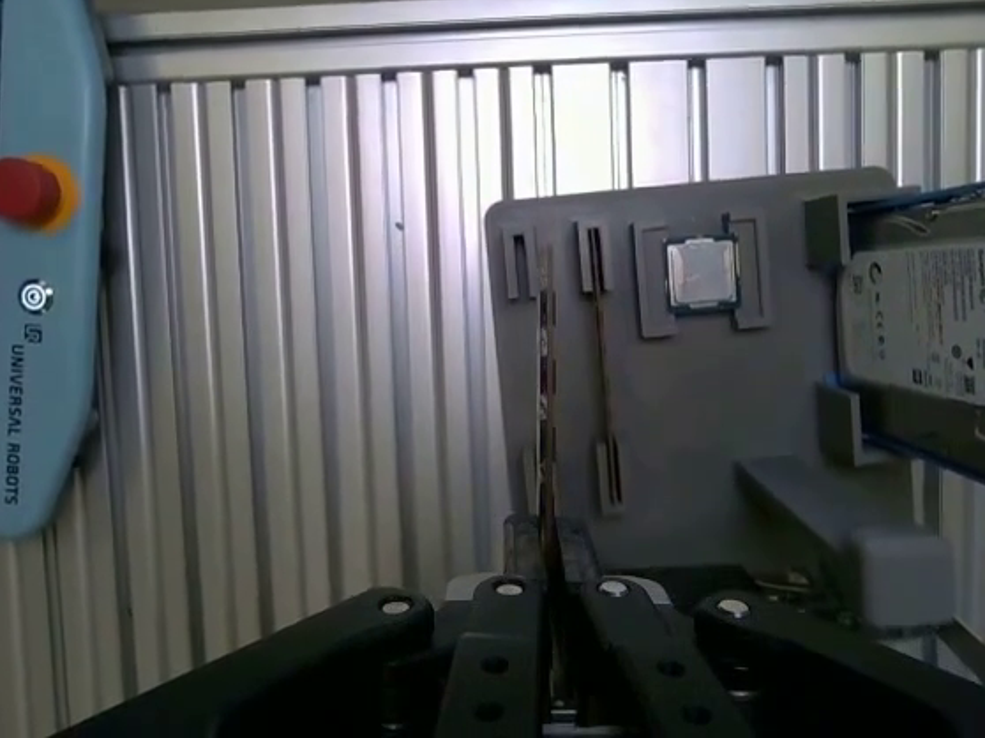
Starting at the hard drive and applying the offset to the processor chip at pixel (699, 262) twice, on which side of the processor chip at pixel (699, 262) do you land, right or left?
Answer: left
A tight bounding box around the hard drive must grow to also include the processor chip at pixel (699, 262). Which side edge has to be pushed outward, the right or left one?
Answer: left
